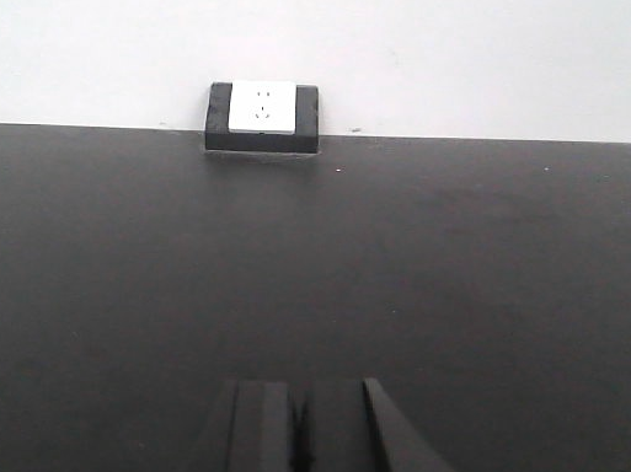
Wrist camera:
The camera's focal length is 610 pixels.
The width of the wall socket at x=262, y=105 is 87 millimetres.
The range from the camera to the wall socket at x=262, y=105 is 795 millimetres.
